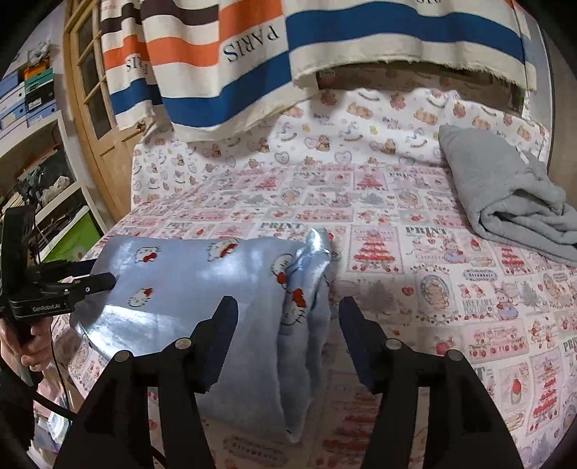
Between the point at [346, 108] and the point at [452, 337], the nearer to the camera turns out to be the point at [452, 337].
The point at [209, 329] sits 8.1 cm from the camera.
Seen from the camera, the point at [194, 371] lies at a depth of 6.2 cm.
